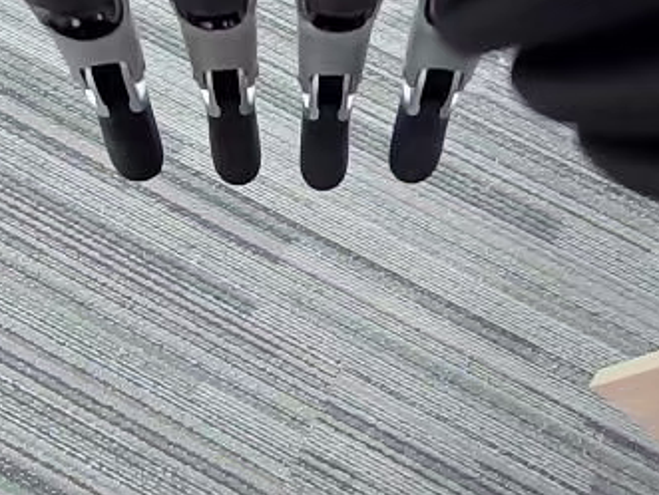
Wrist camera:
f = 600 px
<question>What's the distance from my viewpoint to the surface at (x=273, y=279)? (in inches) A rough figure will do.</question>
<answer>21</answer>
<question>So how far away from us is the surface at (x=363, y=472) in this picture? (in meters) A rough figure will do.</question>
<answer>0.48</answer>
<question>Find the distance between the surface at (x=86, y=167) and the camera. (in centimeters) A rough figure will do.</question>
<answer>54</answer>
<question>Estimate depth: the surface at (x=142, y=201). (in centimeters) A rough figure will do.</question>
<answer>54</answer>
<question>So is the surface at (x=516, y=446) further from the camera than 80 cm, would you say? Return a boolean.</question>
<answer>False</answer>
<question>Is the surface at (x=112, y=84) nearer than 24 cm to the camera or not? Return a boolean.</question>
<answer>True</answer>
